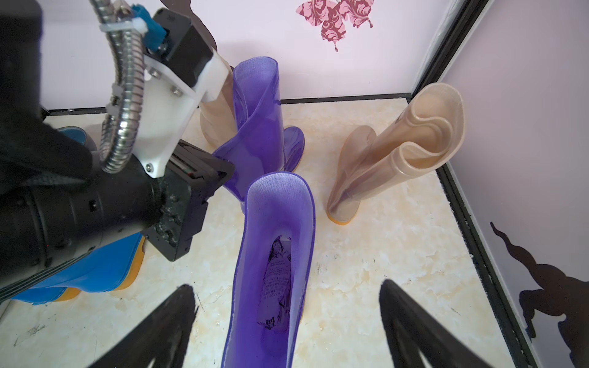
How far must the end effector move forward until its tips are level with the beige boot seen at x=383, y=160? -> 5.8 in in the pointing direction.
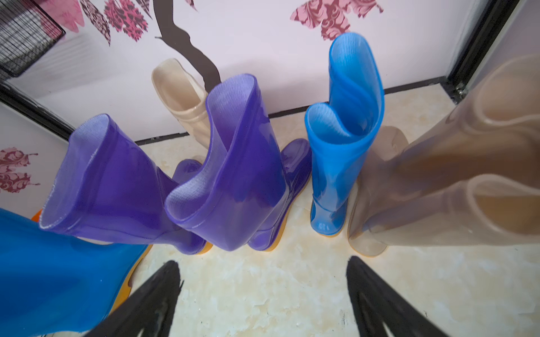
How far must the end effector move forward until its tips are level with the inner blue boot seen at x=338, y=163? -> 2.4 in in the pointing direction.
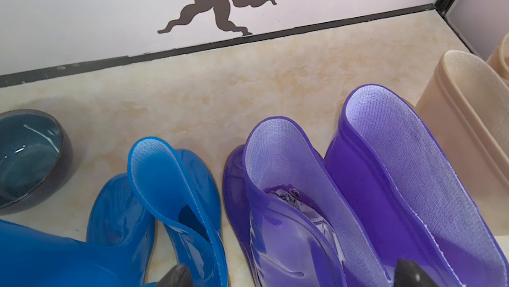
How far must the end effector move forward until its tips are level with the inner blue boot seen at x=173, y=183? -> 3.4 in in the pointing direction.
